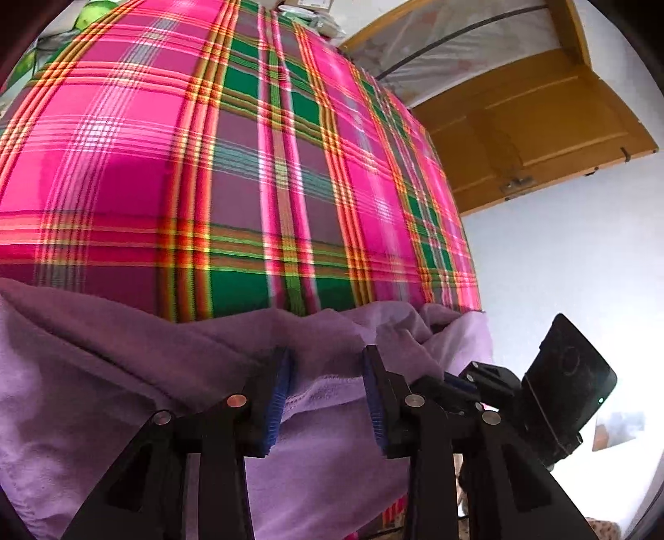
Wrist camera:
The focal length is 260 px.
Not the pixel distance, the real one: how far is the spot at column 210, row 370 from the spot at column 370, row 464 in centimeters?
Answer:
13 centimetres
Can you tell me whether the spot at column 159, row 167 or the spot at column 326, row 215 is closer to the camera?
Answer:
The spot at column 159, row 167
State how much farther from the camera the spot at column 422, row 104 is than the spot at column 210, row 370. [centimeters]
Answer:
136 centimetres
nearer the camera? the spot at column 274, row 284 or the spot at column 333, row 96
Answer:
The spot at column 274, row 284
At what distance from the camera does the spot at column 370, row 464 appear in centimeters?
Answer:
15 centimetres
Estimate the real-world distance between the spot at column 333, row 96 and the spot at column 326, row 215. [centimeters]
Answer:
20 centimetres
